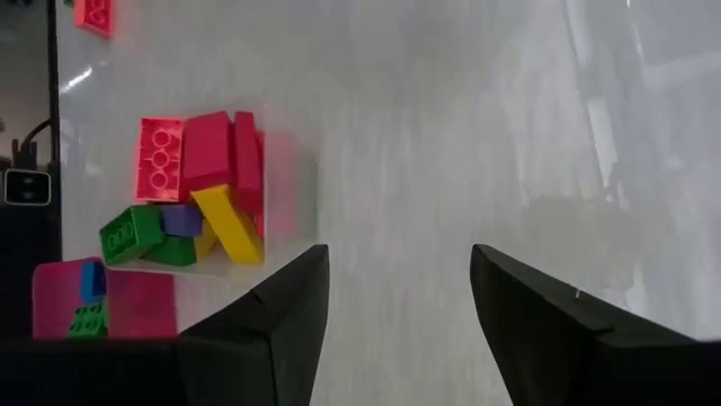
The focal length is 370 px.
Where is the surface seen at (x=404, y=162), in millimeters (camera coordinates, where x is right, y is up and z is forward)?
(34, 30, 267)

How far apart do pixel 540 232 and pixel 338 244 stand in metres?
0.142

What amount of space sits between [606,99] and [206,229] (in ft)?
0.959

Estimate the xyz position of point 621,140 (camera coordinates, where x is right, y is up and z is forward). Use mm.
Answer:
(151, 37, 210)

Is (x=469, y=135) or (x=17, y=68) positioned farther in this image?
(x=17, y=68)

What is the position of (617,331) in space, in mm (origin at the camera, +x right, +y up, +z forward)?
(43, -21, 60)

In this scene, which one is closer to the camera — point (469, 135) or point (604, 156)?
point (604, 156)

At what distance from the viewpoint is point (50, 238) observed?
1.537 feet

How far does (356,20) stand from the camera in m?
0.291

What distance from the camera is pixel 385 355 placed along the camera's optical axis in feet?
0.876

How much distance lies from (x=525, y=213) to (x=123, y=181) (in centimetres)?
41.0

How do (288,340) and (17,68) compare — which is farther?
(17,68)

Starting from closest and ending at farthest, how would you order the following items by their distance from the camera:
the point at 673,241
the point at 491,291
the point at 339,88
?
1. the point at 491,291
2. the point at 673,241
3. the point at 339,88

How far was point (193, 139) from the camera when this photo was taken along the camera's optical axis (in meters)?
0.262

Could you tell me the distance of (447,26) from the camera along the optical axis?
0.258m

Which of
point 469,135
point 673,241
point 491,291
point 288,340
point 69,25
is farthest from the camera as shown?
point 69,25

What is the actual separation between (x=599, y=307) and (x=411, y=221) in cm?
19.5

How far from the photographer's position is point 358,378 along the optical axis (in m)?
0.275

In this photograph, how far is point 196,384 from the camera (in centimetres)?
3.9

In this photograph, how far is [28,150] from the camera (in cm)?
48.4

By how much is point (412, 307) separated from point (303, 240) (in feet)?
0.337

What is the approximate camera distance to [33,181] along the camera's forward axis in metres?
0.460

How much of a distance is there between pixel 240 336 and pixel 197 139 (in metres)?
0.234
